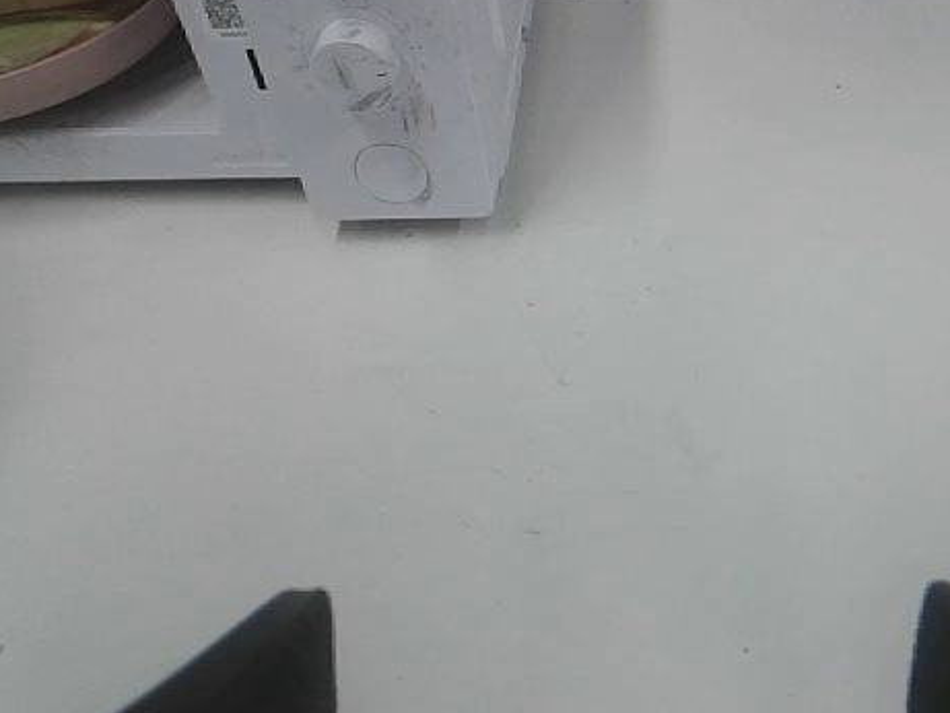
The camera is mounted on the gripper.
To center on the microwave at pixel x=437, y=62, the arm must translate left.
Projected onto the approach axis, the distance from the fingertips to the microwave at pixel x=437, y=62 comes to 37 centimeters.
